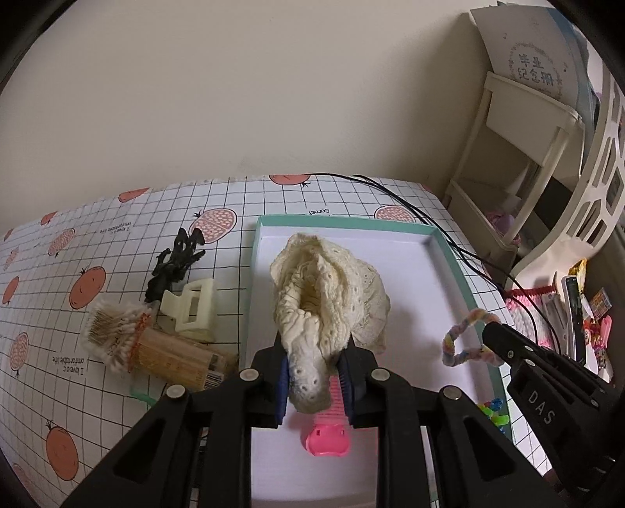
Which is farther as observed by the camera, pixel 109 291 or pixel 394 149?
pixel 394 149

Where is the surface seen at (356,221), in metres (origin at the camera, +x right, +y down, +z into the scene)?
(0.054, -0.057, 0.284)

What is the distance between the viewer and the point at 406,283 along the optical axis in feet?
0.840

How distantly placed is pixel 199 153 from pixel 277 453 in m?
0.445

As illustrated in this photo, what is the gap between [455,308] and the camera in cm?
23.7

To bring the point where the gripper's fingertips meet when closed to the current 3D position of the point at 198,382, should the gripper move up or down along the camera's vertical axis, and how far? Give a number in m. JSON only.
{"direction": "down", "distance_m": 0.048}

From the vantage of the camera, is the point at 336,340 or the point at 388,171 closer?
the point at 336,340

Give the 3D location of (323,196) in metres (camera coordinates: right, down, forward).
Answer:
(0.018, -0.108, 0.350)

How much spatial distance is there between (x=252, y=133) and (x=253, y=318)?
1.025ft

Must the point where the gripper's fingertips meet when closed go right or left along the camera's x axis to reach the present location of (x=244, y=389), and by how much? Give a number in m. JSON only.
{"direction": "left", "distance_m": 0.022}

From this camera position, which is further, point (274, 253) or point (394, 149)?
point (394, 149)

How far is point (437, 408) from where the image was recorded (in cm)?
6.1

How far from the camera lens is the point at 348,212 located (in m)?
0.331

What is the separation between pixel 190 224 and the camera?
0.289 m

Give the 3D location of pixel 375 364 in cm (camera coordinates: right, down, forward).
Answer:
(2.5, 3.7, 8.6)

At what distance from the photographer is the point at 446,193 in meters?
0.474

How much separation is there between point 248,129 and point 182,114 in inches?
4.82

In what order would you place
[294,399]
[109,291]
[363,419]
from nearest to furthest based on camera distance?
[363,419] < [294,399] < [109,291]

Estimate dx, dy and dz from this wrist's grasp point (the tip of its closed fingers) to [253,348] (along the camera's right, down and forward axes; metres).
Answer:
(-0.050, 0.034, 0.066)

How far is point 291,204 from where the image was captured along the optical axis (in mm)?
331

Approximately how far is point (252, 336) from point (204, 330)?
4.4 centimetres

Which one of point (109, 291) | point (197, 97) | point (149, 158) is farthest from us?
point (149, 158)

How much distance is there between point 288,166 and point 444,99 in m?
0.335

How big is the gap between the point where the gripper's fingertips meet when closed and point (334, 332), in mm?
35

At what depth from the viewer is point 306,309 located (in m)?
0.107

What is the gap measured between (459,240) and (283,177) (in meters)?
0.301

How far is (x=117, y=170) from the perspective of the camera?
0.331m
